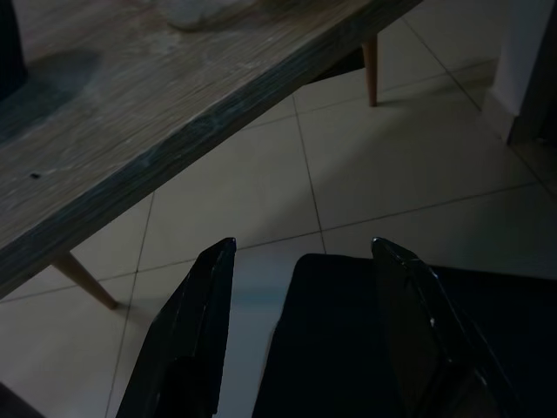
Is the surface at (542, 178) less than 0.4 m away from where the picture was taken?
no

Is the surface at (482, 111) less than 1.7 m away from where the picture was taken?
yes

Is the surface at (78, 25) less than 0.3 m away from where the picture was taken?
yes

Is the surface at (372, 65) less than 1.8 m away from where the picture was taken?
yes

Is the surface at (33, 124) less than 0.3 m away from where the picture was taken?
yes

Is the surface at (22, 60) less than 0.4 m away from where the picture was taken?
yes

